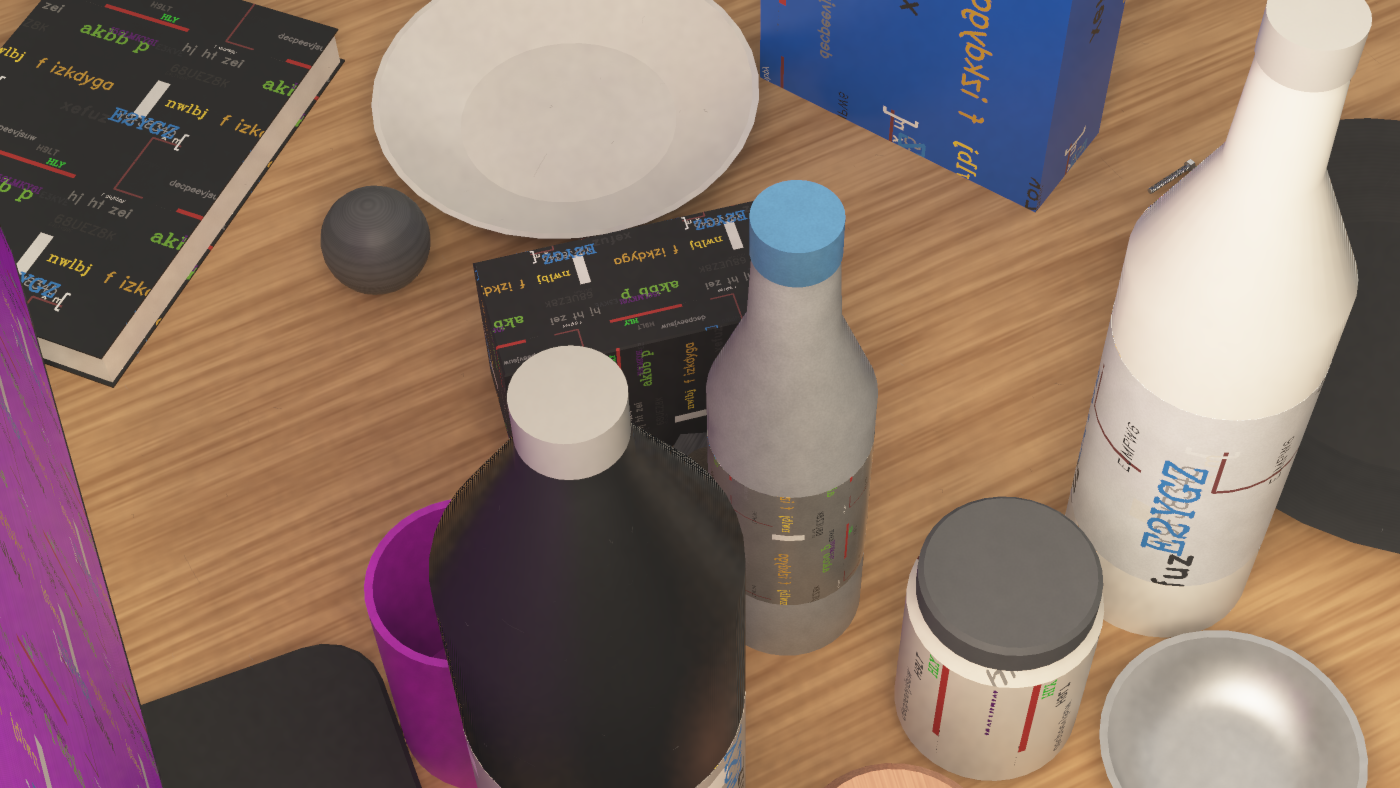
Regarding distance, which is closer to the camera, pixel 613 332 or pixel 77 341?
pixel 613 332

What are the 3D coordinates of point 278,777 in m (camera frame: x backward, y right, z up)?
(-0.788, -0.159, -0.144)

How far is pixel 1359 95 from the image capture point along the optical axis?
39.16 inches

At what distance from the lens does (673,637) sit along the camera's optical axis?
0.56m

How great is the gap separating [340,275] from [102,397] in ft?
0.38

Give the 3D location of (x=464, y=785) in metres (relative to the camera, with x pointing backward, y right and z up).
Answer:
(-0.792, -0.089, -0.148)

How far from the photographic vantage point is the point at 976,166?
957 mm

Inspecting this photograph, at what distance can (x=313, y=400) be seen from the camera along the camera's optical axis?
90.1 centimetres

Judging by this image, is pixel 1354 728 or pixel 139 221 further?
pixel 139 221

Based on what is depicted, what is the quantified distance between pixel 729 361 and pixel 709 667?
16.1 cm

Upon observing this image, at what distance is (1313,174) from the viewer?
641 mm

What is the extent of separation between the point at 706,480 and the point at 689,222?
0.951 ft

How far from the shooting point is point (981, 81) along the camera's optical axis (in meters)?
0.92

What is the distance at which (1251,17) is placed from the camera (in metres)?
1.03

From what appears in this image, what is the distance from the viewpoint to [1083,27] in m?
0.88

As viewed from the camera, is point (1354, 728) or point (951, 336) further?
point (951, 336)

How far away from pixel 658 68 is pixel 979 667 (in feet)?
1.29

